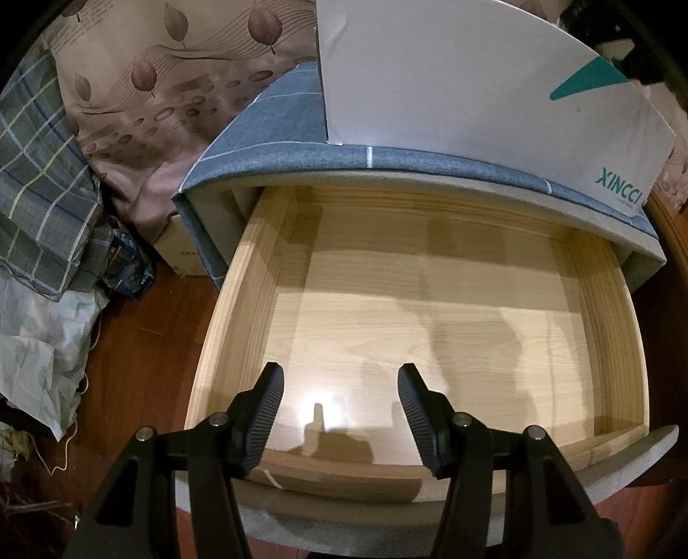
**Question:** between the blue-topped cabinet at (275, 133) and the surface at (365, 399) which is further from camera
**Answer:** That's the surface at (365, 399).

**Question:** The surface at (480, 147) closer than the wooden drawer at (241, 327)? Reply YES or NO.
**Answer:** YES

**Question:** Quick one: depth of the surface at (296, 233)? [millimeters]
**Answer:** About 292 millimeters.

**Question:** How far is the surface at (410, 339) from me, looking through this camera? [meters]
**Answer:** Maybe 0.229 meters.

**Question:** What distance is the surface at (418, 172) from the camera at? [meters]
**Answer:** I'd estimate 0.134 meters.

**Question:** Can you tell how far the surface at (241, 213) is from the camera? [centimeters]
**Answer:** Roughly 21.1 centimeters from the viewpoint.

